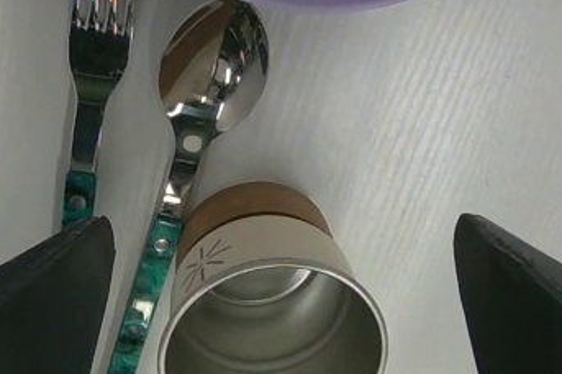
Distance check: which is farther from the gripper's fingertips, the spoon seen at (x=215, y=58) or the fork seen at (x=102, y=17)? fork
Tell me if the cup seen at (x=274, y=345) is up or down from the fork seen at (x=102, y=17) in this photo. down
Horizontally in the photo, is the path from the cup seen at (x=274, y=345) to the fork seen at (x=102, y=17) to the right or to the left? left
